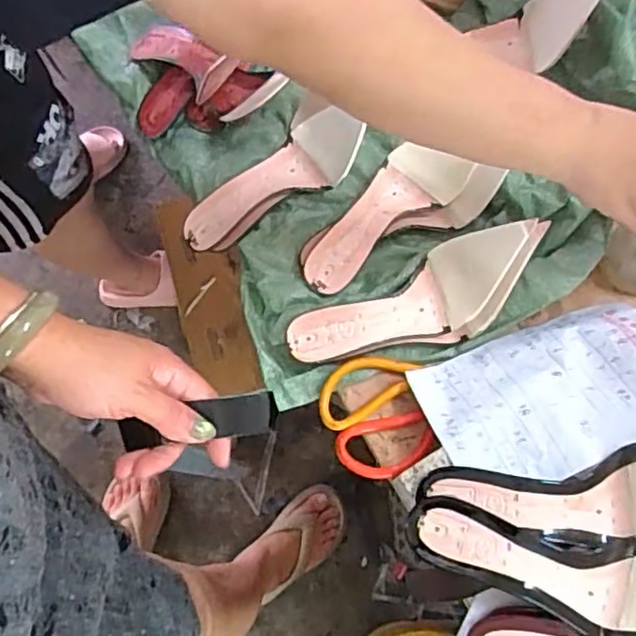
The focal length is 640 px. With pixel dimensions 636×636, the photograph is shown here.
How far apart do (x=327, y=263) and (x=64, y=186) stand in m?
0.440

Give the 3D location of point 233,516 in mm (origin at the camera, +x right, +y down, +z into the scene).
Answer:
(-163, 383, 1243)

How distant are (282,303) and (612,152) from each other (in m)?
0.306

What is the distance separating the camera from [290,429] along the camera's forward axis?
1.282m

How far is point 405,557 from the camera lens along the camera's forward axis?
1.192 metres

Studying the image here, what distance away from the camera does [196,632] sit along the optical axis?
65.5 centimetres

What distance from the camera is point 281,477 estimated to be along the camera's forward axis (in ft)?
4.150

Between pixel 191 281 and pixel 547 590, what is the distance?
0.641 metres

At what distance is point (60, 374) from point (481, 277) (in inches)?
14.03

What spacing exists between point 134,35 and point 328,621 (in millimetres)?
1002

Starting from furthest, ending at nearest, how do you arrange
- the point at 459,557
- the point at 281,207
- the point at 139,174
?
the point at 139,174 → the point at 281,207 → the point at 459,557

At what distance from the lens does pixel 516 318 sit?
0.585 meters

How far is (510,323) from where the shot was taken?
587 mm

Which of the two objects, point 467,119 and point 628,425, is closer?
point 467,119

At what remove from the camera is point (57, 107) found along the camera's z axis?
0.760m

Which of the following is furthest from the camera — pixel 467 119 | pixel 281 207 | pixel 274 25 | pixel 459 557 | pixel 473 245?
pixel 281 207

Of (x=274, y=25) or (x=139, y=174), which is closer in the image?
(x=274, y=25)

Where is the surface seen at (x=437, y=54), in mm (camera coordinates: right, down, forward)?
(72, -160, 388)

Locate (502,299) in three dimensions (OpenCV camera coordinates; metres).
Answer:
(0.164, -0.016, 0.569)

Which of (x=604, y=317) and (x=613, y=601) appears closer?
(x=613, y=601)

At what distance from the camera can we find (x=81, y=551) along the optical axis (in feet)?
1.464

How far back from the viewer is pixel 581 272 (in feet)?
1.885

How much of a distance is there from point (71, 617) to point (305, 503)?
0.799 m
